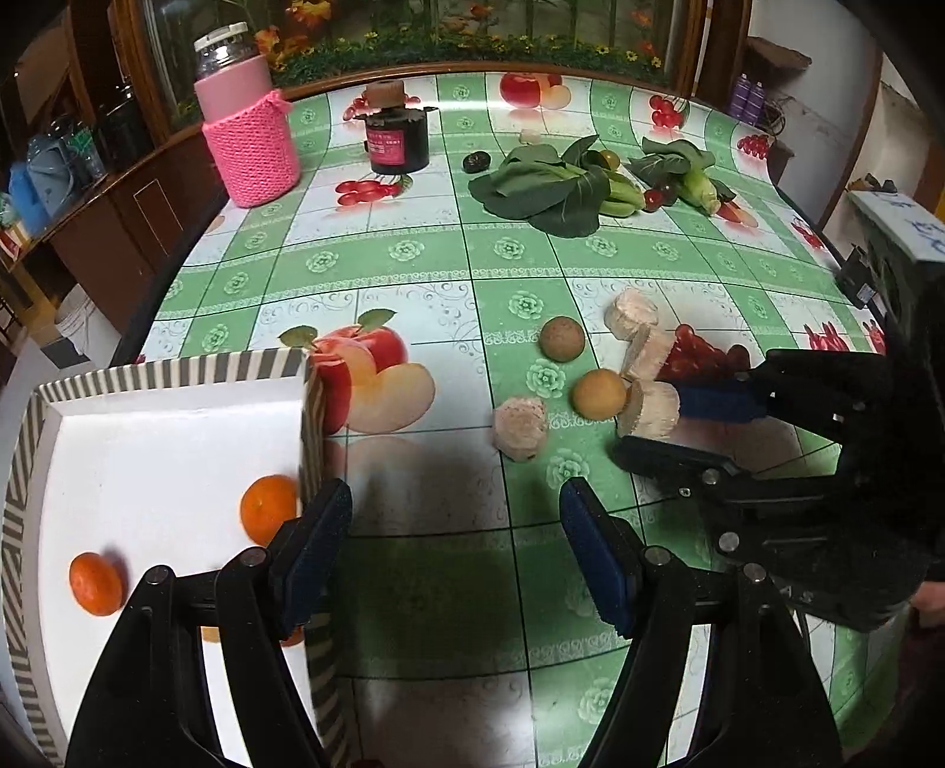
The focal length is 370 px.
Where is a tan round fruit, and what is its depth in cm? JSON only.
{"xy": [598, 396], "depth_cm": 15.1}
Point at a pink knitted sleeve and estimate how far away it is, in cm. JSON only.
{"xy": [251, 145], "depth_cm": 22.4}
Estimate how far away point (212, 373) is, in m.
0.144
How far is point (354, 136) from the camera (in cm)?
34.7
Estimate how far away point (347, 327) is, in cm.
19.3
